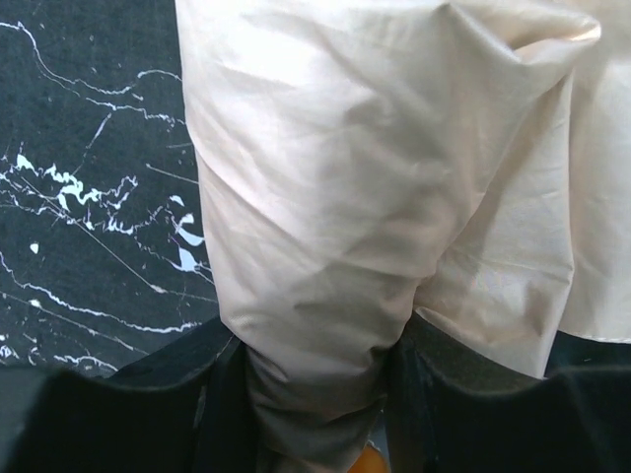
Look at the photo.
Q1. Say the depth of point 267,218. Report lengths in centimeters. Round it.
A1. 9 centimeters

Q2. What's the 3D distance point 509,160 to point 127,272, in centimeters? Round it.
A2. 15 centimeters

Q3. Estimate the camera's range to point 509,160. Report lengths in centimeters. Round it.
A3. 11 centimeters

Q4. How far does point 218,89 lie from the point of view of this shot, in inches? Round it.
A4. 3 inches

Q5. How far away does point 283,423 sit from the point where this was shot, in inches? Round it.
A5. 4 inches

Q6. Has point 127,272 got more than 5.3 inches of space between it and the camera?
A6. Yes

